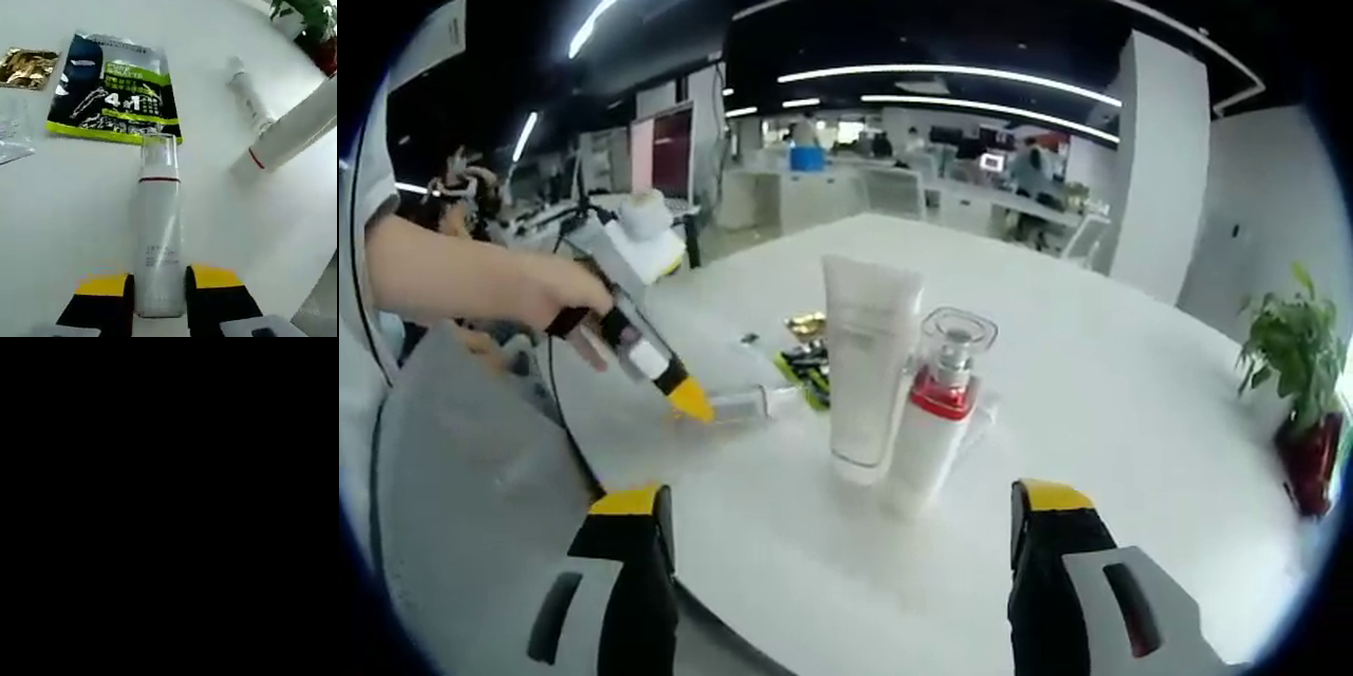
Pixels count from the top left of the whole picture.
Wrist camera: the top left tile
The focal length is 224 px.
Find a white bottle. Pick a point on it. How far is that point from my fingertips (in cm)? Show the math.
Where the fingertips would meet: pixel (151, 252), depth ≈ 12.4 cm
White bottle: pixel (157, 229), depth ≈ 11.6 cm
Forward = object depth - fingertip depth = 11.6 - 12.4 = -0.8 cm
Right of the fingertips ≈ 0.4 cm
Down from the fingertips ≈ -1.6 cm
Distance = sqrt(forward^2 + right^2 + down^2) = sqrt((-0.8)^2 + 0.4^2 + (-1.6)^2) = 1.8 cm
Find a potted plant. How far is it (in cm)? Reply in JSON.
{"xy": [302, 1], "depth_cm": 52.6}
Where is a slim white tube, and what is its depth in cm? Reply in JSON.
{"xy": [248, 106], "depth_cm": 26.1}
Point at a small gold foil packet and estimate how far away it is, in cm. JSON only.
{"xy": [24, 67], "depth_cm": 18.4}
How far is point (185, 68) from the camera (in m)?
0.269
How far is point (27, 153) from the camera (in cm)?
15.1
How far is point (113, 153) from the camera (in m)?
0.177
